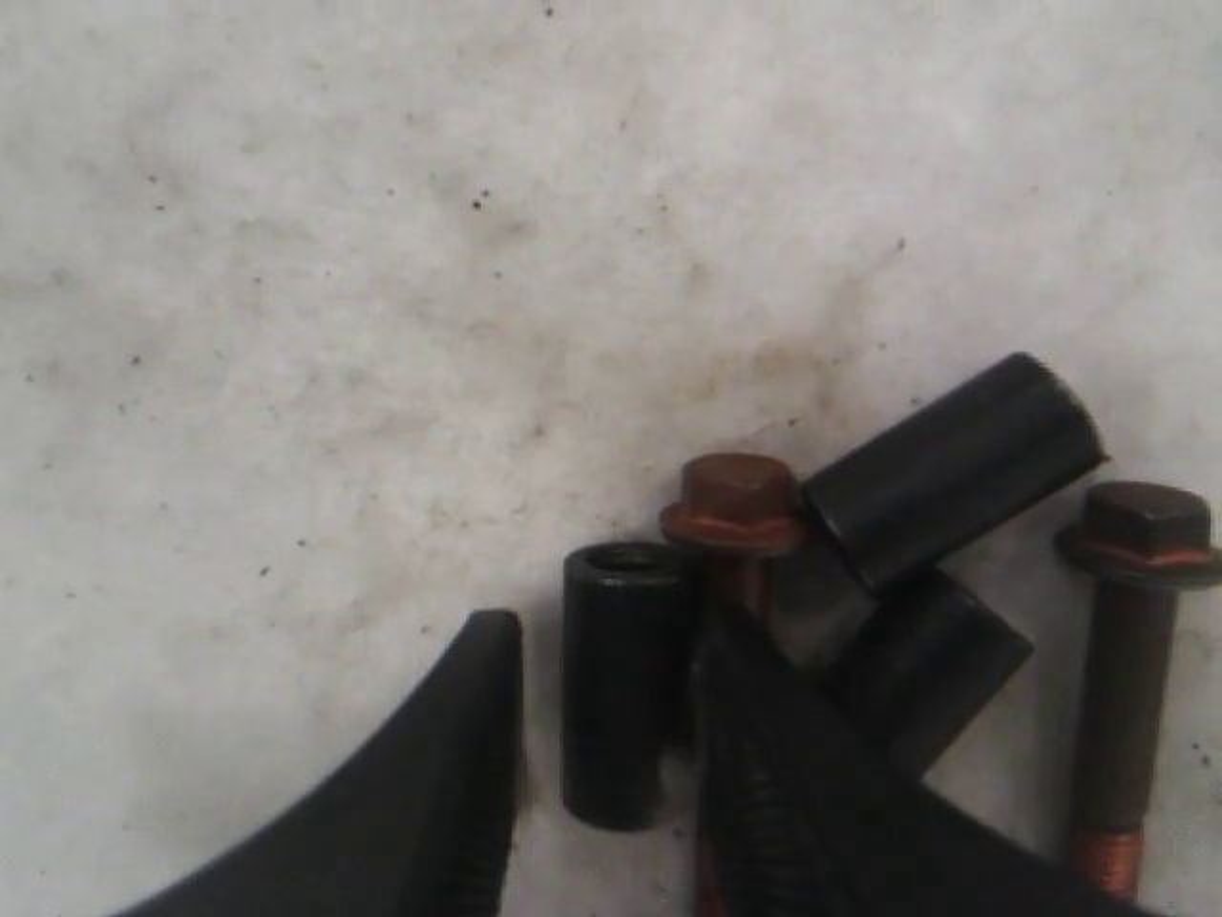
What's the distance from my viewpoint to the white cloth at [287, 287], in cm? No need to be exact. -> 13 cm
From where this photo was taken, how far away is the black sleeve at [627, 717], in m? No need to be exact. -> 0.12 m
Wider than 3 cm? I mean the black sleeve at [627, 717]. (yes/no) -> no
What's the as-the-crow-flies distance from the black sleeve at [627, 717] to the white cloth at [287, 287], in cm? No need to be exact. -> 7 cm
